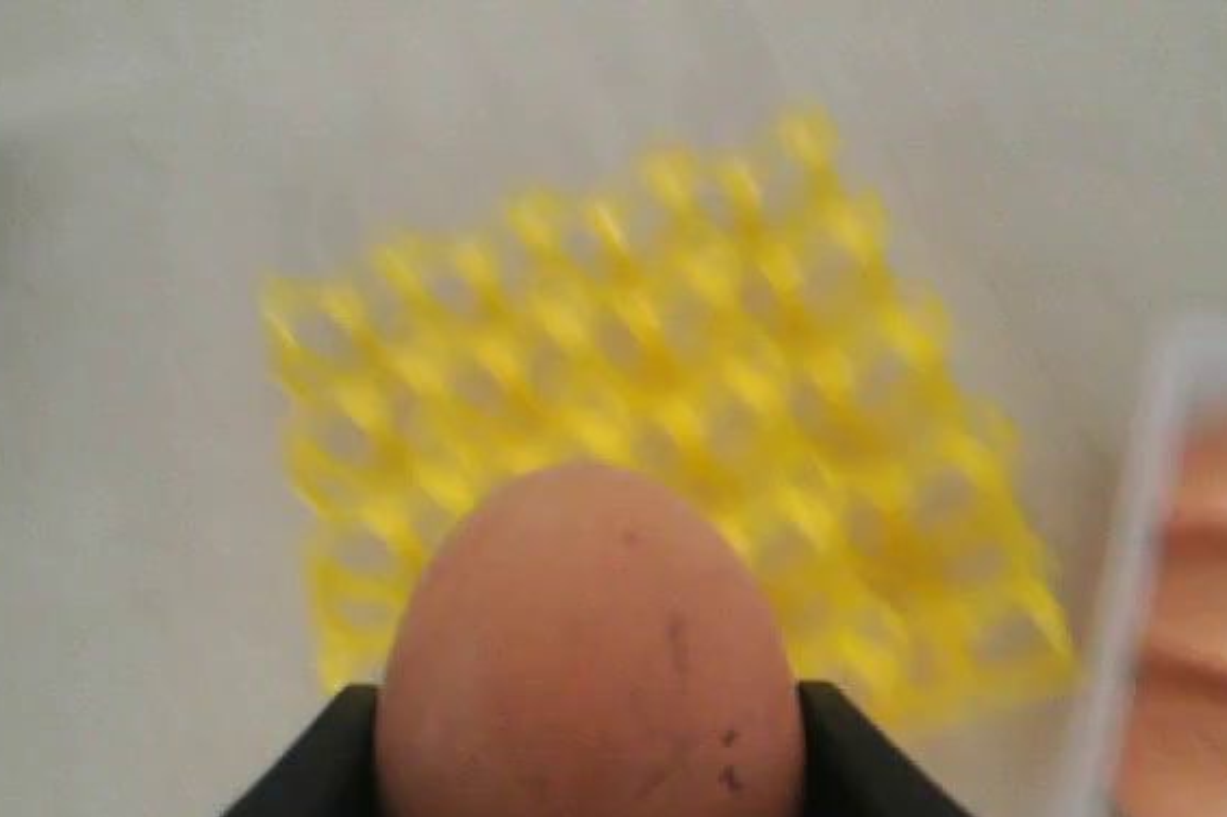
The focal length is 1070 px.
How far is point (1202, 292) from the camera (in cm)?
38.3
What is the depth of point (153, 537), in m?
0.40
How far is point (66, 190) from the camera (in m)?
0.51
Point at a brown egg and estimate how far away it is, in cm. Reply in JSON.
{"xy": [591, 726], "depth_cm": 8.7}
